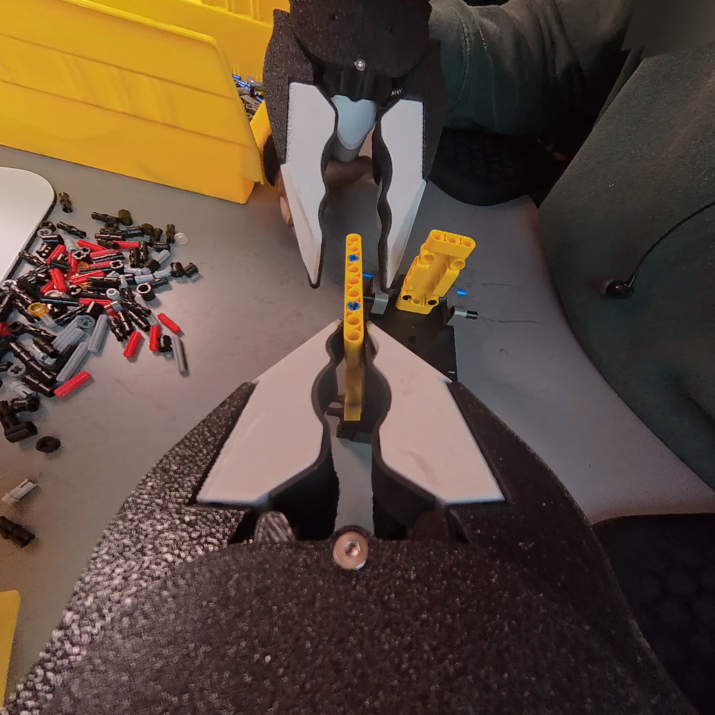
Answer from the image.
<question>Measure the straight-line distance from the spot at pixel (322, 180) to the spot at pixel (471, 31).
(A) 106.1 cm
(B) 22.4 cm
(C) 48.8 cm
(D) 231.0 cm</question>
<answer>(B)</answer>
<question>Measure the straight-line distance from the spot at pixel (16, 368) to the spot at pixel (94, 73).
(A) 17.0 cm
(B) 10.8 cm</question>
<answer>(A)</answer>
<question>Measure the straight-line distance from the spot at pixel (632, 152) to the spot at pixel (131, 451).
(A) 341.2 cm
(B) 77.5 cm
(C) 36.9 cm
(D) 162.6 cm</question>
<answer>(C)</answer>
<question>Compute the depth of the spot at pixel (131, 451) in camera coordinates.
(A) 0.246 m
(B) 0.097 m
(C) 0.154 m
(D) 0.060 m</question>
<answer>(C)</answer>
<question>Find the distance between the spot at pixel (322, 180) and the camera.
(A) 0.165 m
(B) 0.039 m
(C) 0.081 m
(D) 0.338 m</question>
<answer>(A)</answer>
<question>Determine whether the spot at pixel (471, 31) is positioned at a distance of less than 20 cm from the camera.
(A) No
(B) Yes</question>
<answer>(A)</answer>
